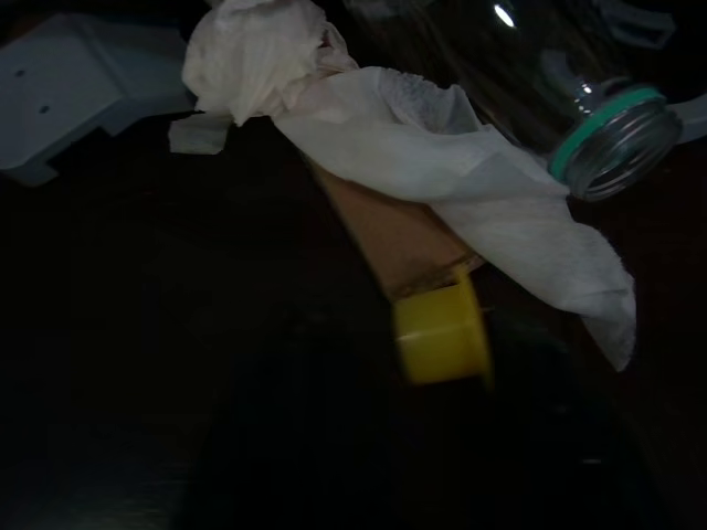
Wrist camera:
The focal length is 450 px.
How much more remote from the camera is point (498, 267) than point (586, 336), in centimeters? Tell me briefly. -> by 2.4 cm
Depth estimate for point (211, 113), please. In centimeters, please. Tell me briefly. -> It's about 17.5 cm away.
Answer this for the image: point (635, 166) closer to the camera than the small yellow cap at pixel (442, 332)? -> nope
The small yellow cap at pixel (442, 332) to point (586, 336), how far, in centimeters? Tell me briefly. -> About 4.6 cm.
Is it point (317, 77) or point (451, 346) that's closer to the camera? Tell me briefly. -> The closer one is point (451, 346).
